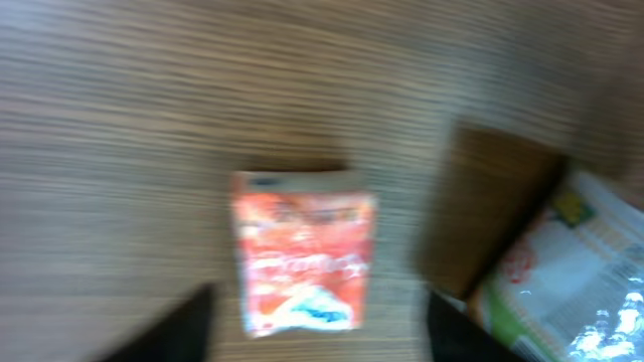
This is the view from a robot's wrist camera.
- Say the move that gets the fingers lined up with the packet at pixel 305,211. Roughly is fine.
- That's 5 mm to the left and 6 mm up.
- Looking down the gripper's axis, how far ahead of the tips is the packet at pixel 305,211? Roughly is fine.
- 40 mm along the approach axis.
